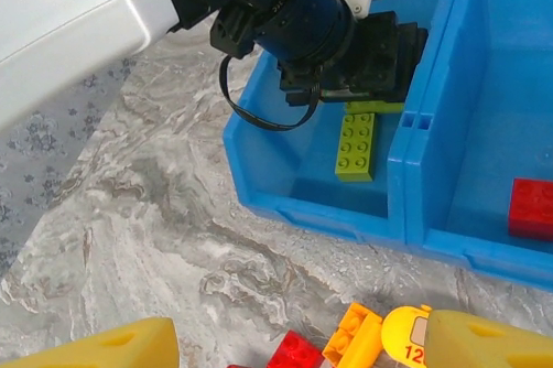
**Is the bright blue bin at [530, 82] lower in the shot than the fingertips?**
No.

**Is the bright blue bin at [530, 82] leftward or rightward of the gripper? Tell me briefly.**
Easy: right.

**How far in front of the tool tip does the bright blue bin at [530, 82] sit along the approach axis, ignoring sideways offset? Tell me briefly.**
Roughly 12.1 in.

